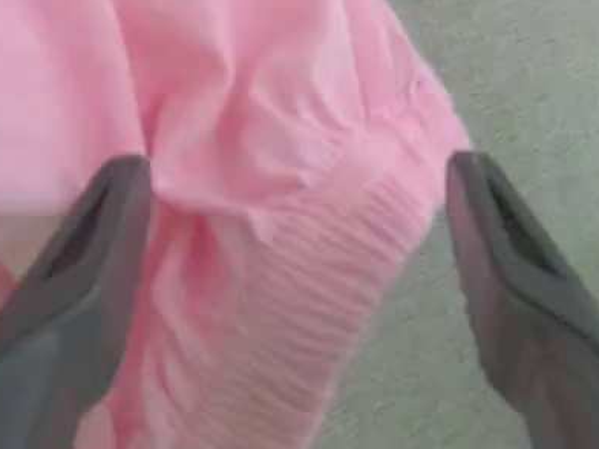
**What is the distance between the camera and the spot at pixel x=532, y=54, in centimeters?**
About 29.1cm

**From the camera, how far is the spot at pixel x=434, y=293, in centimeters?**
About 24.0cm

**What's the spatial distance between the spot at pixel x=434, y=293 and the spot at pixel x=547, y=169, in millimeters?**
About 81mm

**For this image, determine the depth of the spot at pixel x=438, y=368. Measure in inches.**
About 9.3in

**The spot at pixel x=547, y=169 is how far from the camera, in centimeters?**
About 28.7cm

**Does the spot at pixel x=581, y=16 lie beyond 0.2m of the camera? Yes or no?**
Yes

